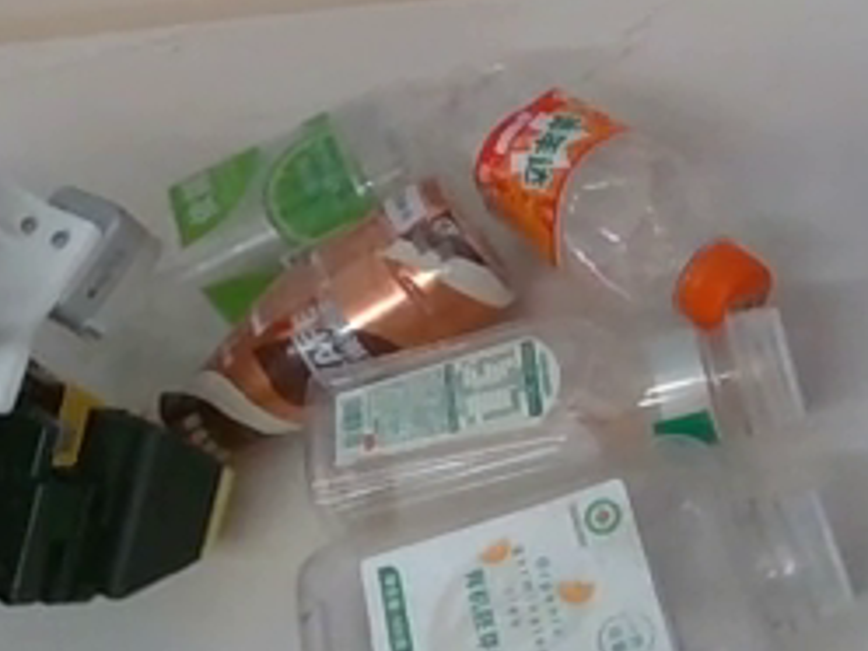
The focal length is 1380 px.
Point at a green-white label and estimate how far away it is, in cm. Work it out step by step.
Location: (495, 390)
Edges: (336, 427), (558, 376)
Span in pixels = √((558 − 336)² + (427 − 376)²) = 228 px
Real span ≈ 7.6 cm
Depth = focal length × real span ÷ span in pixels = 1380 × 7.6 ÷ 228 = 46.0 cm
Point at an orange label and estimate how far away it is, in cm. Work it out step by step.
Location: (526, 162)
Edges: (509, 223), (573, 99)
Span in pixels = √((573 − 509)² + (223 − 99)²) = 140 px
Real span ≈ 5.2 cm
Depth = focal length × real span ÷ span in pixels = 1380 × 5.2 ÷ 140 = 51.3 cm
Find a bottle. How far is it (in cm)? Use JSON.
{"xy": [565, 628], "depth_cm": 39.7}
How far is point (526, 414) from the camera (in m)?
0.43
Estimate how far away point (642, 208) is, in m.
0.48
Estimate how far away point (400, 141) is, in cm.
53.3
